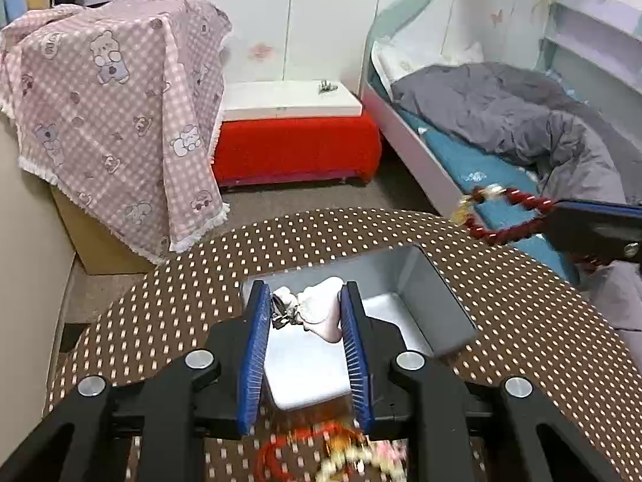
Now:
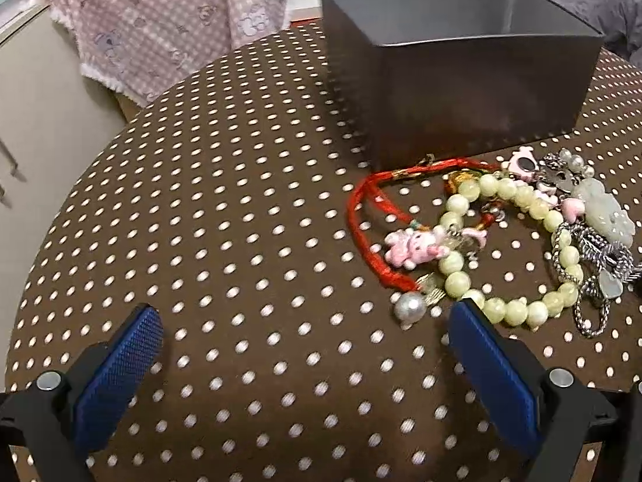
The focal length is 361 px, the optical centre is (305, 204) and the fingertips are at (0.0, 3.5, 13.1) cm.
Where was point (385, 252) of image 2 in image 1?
out of view
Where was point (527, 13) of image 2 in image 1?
[420, 279]
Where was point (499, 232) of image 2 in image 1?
[357, 478]
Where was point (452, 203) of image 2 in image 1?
[324, 468]
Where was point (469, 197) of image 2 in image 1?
[336, 463]
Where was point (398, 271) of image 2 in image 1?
out of view
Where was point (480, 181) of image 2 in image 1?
[346, 452]
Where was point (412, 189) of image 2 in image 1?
[301, 448]
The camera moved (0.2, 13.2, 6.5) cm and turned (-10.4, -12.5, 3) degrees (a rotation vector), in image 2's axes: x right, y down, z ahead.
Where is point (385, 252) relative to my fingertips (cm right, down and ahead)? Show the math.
Same point in image 1: out of view, so can't triangulate
Depth ≈ 14.2 cm
Right of the camera ≈ 3.3 cm
Down from the camera ≈ 2.0 cm
From the fingertips = (right, down, depth) - fingertips = (3.3, 2.0, 14.2) - (0.0, 3.5, 13.1) = (3.3, -1.5, 1.1) cm
Between the fingers? maybe
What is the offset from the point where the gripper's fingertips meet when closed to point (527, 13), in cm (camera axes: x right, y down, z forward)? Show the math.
Same point in image 1: (420, 279)
Lens distortion: too large to triangulate
Depth ≈ 18.3 cm
Right of the camera ≈ 14.9 cm
Down from the camera ≈ -12.8 cm
From the fingertips = (right, down, depth) - fingertips = (14.9, -12.8, 18.3) - (0.0, 3.5, 13.1) = (14.9, -16.3, 5.2) cm
Between the fingers? no
